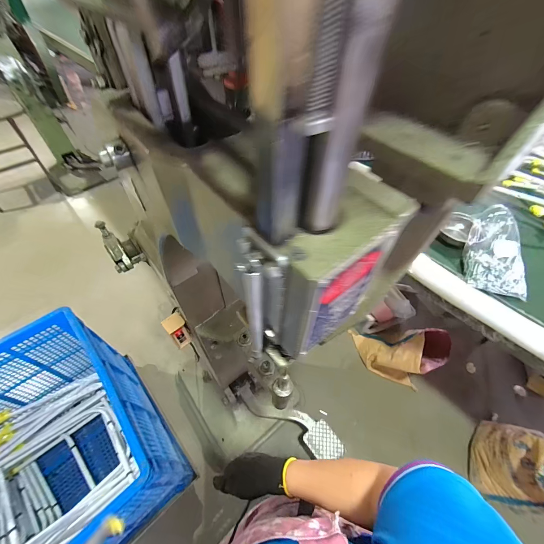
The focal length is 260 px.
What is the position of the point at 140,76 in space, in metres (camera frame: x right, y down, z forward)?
(-0.120, -0.178, 0.235)

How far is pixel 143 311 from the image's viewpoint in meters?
2.187

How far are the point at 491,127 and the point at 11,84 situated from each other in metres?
2.823

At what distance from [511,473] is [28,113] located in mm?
3523

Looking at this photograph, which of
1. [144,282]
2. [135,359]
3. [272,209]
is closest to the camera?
[272,209]

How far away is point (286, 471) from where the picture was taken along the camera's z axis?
0.402 metres

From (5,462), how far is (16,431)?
10.5 centimetres

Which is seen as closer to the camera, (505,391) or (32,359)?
(32,359)

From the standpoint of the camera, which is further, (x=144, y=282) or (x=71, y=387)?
(x=144, y=282)

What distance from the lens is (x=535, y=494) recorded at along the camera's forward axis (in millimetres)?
927

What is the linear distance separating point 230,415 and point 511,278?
3.925 ft

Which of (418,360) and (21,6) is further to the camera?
(21,6)

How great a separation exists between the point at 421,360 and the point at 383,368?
14.12 inches

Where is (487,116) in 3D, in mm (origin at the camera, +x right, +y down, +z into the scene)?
(145, -104, 173)

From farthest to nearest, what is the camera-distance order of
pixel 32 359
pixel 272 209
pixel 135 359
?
1. pixel 135 359
2. pixel 32 359
3. pixel 272 209

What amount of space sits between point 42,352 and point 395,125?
52.61 inches

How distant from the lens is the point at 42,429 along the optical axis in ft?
3.582

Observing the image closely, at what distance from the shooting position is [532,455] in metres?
0.954

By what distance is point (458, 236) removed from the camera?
90.6 cm

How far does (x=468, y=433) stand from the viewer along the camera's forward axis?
128.5 centimetres

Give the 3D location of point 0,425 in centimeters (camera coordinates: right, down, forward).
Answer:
(-114.3, 64.5, 108.0)

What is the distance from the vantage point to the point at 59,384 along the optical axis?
3.710 feet

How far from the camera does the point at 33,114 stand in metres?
1.932
